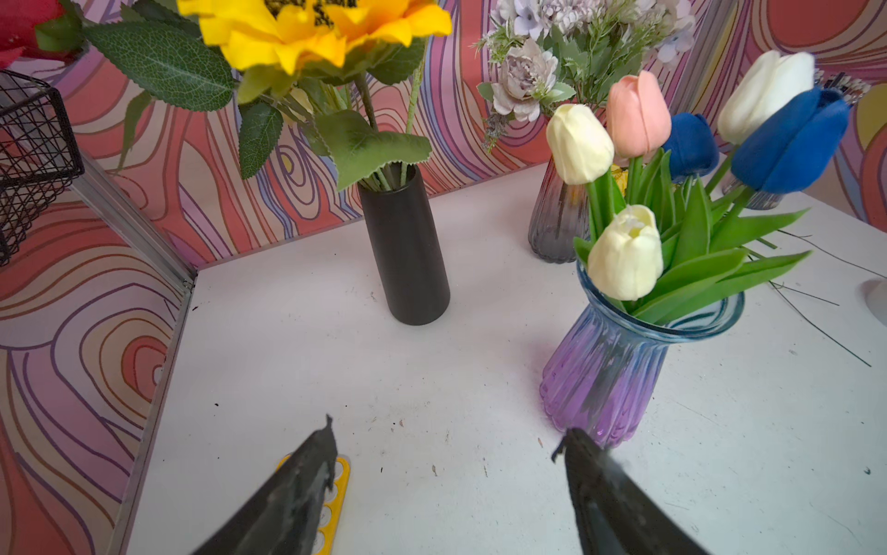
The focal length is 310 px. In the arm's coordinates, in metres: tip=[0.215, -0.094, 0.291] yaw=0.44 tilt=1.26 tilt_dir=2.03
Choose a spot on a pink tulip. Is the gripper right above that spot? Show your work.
Pink tulip: at (639, 118)
Where the gripper would land: (466, 554)
Offset right in the image ≈ 0.116 m
Offset up in the image ≈ 0.154 m
Image right, in the arm's axes = (cos(yaw), sin(yaw)) = (cos(0.44), sin(0.44)) = (0.905, 0.426)
Image up, in the arm's axes = (-sin(yaw), cos(yaw)) = (-0.426, 0.905)
Move = offset right × image right + offset up × image up = 0.116 × (0.905, 0.426) + 0.154 × (-0.426, 0.905) = (0.039, 0.189) m
Target = tip + move = (0.215, -0.094) + (0.039, 0.189) = (0.254, 0.095) m
Length of the move = √(0.039² + 0.189²) = 0.193 m
Lined up (within 0.02 m)? 0.193 ≥ 0.02, so no
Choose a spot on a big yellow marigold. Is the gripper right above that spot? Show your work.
Big yellow marigold: at (282, 33)
Where the gripper would land: (466, 554)
Offset right in the image ≈ -0.043 m
Offset up in the image ≈ 0.081 m
Image right, in the arm's axes = (cos(yaw), sin(yaw)) = (cos(0.44), sin(0.44)) = (0.905, 0.426)
Image up, in the arm's axes = (-sin(yaw), cos(yaw)) = (-0.426, 0.905)
Move = offset right × image right + offset up × image up = -0.043 × (0.905, 0.426) + 0.081 × (-0.426, 0.905) = (-0.073, 0.055) m
Target = tip + move = (0.215, -0.094) + (-0.073, 0.055) = (0.142, -0.039) m
Length of the move = √((-0.073)² + 0.055²) = 0.091 m
Lined up (within 0.02 m)? 0.091 ≥ 0.02, so no
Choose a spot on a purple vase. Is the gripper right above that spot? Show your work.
Purple vase: at (602, 368)
Where the gripper would land: (466, 554)
Offset right in the image ≈ 0.122 m
Offset up in the image ≈ 0.097 m
Image right, in the arm's axes = (cos(yaw), sin(yaw)) = (cos(0.44), sin(0.44)) = (0.905, 0.426)
Image up, in the arm's axes = (-sin(yaw), cos(yaw)) = (-0.426, 0.905)
Move = offset right × image right + offset up × image up = 0.122 × (0.905, 0.426) + 0.097 × (-0.426, 0.905) = (0.069, 0.140) m
Target = tip + move = (0.215, -0.094) + (0.069, 0.140) = (0.284, 0.046) m
Length of the move = √(0.069² + 0.140²) = 0.156 m
Lined up (within 0.02 m)? 0.156 ≥ 0.02, so no
